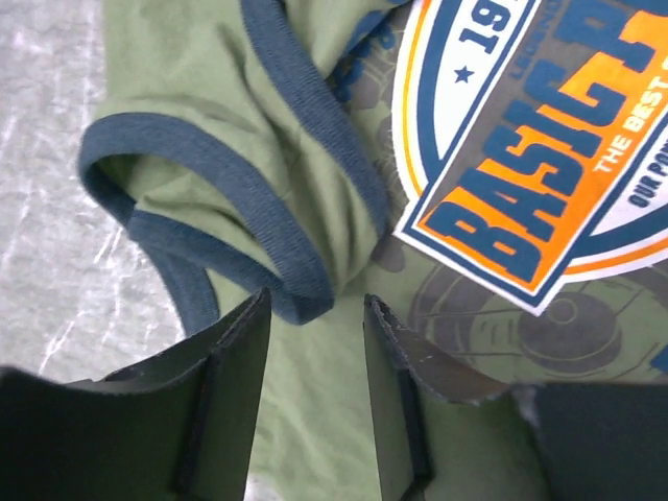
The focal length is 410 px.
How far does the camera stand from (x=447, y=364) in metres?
0.084

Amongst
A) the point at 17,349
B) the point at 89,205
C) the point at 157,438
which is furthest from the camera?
the point at 17,349

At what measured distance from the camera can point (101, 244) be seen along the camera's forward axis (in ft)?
0.781

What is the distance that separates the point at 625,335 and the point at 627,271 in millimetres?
23

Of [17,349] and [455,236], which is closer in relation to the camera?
[455,236]

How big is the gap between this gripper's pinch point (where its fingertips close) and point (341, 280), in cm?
1.9

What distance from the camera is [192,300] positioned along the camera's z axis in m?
0.209

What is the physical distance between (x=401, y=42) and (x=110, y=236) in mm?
188

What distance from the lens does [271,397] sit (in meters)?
0.210

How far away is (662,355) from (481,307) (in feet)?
0.201

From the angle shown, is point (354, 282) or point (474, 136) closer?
point (474, 136)

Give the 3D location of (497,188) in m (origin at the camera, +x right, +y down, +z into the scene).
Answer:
(0.061, -0.024, 0.151)

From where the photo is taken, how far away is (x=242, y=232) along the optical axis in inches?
7.36

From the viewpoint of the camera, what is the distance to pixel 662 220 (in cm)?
13.3

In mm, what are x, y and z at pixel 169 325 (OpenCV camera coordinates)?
(-92, 40, 229)

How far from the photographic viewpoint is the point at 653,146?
0.131 metres

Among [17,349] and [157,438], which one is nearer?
[157,438]

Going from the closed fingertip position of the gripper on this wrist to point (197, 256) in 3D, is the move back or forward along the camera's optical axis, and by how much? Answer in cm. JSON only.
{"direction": "forward", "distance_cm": 3.5}

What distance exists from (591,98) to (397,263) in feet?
0.293

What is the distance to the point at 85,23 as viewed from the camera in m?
0.213

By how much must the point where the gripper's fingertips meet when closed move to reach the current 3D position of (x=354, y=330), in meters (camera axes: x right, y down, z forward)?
(0.016, 0.017, 0.036)

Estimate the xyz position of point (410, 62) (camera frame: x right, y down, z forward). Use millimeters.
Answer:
(30, -73, 154)

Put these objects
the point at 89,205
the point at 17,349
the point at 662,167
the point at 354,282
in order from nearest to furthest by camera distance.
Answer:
the point at 662,167, the point at 354,282, the point at 89,205, the point at 17,349

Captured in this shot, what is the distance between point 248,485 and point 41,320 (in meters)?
0.179

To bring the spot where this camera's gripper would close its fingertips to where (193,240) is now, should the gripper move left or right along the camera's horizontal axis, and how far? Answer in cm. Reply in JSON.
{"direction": "left", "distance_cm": 5.7}

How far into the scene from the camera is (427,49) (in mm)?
151

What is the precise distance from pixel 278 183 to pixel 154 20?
113 mm
